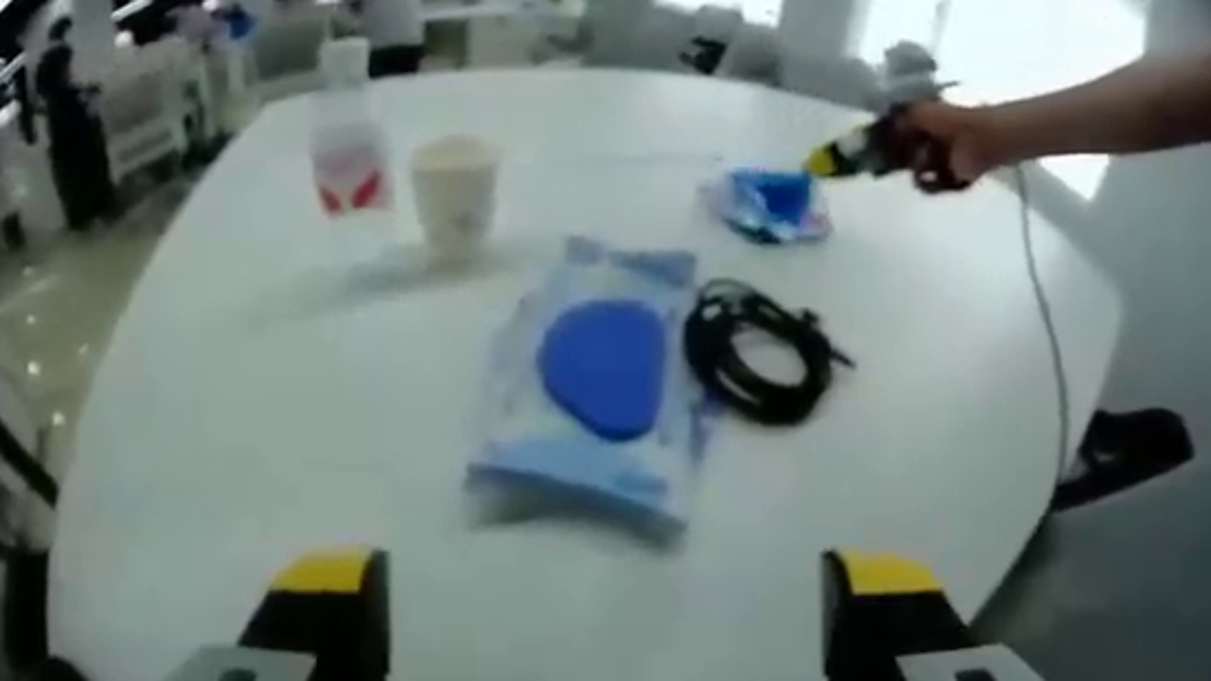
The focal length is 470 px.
If I drag the blue wipes pack near (598, 376) straight toward the red label near (343, 148), which way does it move in the image, right or left? Return JSON.
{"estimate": "left"}
If the camera pans left, will the red label near (343, 148) drift toward the middle of the frame? Return JSON.
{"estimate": "yes"}
A graduated filter darkens the photo progressively toward its top edge. Which of the red label near (343, 148) or the blue wipes pack near (598, 376) gets darkened more? Return JSON.
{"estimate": "the red label"}
If a lid made to fit the paper cup near (453, 194) were put over the blue wipes pack near (598, 376), would it be too small? Return JSON.
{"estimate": "yes"}
